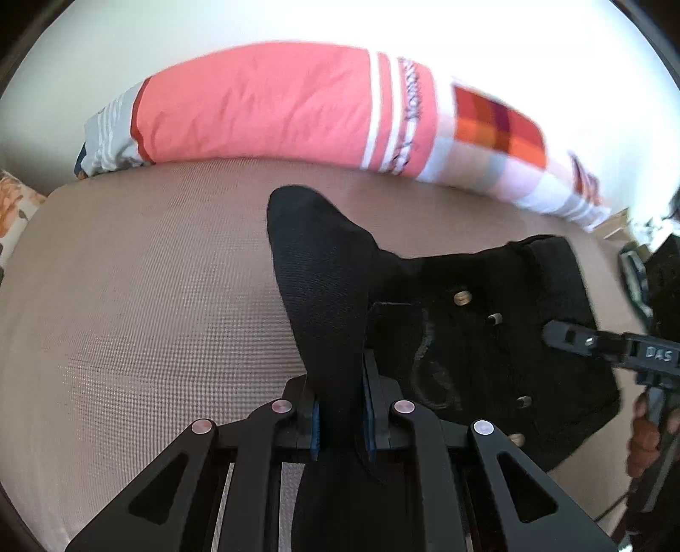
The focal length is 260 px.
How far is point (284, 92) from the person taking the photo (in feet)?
0.719

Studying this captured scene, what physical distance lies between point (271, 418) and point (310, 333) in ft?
0.136

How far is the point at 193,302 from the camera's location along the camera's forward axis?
0.600 feet

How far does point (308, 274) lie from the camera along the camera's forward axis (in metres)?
0.119

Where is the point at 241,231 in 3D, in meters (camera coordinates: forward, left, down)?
(0.228, 0.093, -0.053)

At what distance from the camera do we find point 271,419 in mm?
75

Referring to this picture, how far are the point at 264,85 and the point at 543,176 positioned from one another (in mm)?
394

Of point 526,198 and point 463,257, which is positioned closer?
point 463,257

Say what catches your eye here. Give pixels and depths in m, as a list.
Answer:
- black pants (323,288): 0.116 m
- tan bed (149,319): 0.166 m

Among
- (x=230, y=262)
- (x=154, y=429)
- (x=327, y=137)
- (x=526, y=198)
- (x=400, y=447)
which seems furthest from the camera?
(x=526, y=198)

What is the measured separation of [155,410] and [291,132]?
293mm

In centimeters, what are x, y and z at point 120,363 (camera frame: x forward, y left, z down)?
(14.2, 16.9, 5.8)

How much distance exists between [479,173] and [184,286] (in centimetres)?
35.8

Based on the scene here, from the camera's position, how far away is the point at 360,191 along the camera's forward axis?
0.948ft

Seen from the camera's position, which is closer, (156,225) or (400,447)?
(400,447)

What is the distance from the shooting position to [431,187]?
326 millimetres

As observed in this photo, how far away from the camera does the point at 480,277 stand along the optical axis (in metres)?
0.167

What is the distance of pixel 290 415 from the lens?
3.07 inches
